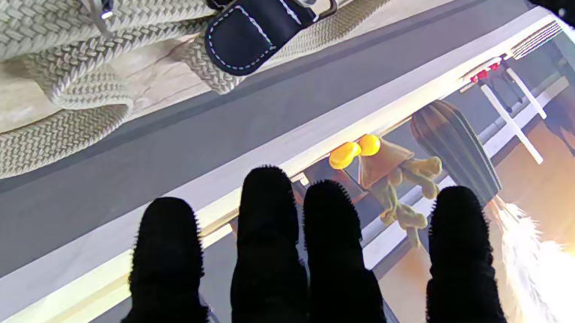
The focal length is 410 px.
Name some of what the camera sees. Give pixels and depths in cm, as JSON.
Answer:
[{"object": "beige belt", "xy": [19, 45], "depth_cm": 17.2}]

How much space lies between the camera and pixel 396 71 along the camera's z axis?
0.655 m

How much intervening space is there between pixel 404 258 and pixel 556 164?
47.0 cm

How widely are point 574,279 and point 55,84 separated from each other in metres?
0.791

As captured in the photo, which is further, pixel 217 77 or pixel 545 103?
pixel 545 103

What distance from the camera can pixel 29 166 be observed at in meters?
0.330

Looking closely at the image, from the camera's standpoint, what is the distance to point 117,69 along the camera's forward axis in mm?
323

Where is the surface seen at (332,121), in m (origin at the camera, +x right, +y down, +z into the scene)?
(0.063, -0.054, 0.558)

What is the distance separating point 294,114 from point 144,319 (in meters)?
0.450

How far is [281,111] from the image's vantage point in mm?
534

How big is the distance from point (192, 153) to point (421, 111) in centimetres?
37.5

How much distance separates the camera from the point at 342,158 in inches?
21.32

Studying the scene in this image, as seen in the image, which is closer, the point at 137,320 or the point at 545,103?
the point at 137,320

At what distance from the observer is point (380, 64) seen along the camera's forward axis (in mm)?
646

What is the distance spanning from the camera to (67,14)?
185 millimetres

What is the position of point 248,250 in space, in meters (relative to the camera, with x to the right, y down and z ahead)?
(-0.009, 0.023, 0.108)

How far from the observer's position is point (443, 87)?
0.693 m

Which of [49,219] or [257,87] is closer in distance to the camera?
[49,219]
